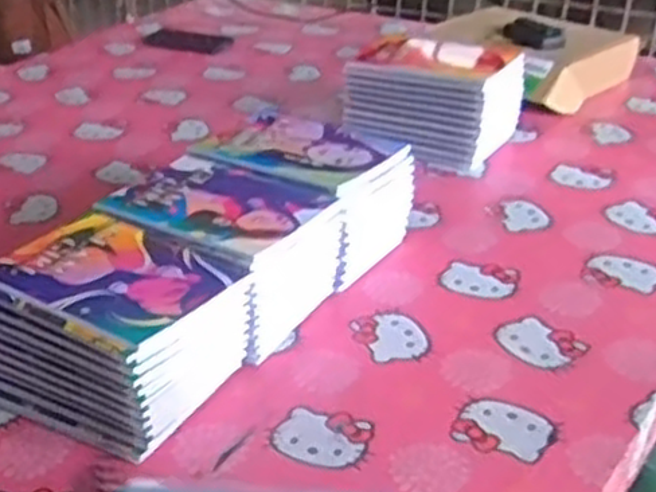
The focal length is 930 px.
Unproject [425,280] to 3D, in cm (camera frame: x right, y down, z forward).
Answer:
(10.2, 4.0, 104.3)

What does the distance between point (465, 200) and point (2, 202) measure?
24.01 inches

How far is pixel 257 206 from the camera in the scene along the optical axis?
92.4 centimetres

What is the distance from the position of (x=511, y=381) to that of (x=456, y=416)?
0.077 metres

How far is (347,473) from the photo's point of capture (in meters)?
0.748

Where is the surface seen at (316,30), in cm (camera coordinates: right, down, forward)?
(-3.4, -42.9, 193.3)

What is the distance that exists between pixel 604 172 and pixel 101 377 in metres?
0.823

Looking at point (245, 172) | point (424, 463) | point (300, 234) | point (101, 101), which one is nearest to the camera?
point (424, 463)

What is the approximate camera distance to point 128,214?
35.37 inches

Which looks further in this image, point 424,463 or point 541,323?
point 541,323

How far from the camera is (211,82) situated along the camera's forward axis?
1645mm

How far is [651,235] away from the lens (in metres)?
1.161

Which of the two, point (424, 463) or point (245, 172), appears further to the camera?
point (245, 172)

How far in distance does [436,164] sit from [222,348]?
60.3 cm

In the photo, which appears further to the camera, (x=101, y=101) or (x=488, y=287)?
(x=101, y=101)

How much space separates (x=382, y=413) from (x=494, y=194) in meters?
0.505

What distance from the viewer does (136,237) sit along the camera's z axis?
33.82 inches

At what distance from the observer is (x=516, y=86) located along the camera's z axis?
1371mm

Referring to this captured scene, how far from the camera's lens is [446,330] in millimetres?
945

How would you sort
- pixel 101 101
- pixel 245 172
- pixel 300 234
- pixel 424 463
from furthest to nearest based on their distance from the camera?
pixel 101 101, pixel 245 172, pixel 300 234, pixel 424 463

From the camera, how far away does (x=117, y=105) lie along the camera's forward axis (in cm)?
154.2

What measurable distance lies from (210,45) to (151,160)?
0.583 m

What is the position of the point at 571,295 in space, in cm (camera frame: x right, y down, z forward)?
(25.0, 5.5, 101.6)
